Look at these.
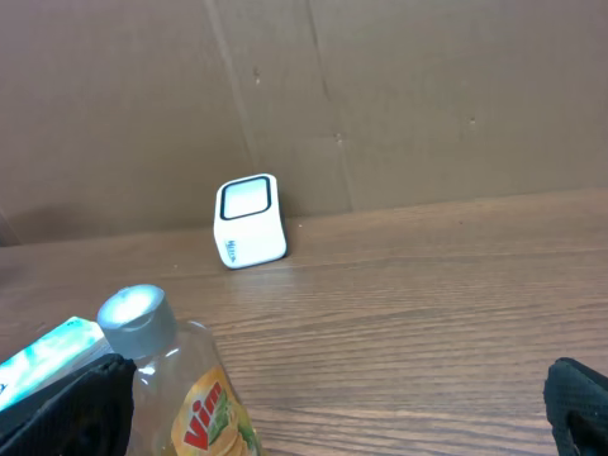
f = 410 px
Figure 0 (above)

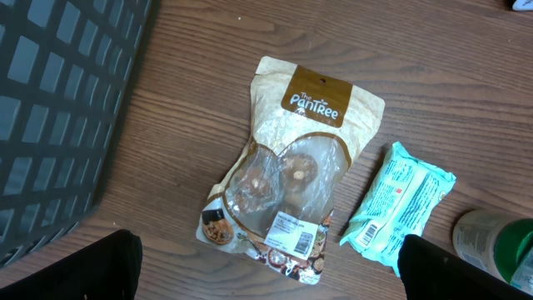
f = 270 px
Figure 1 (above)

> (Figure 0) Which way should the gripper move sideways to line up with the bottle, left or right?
left
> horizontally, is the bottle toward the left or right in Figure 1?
right
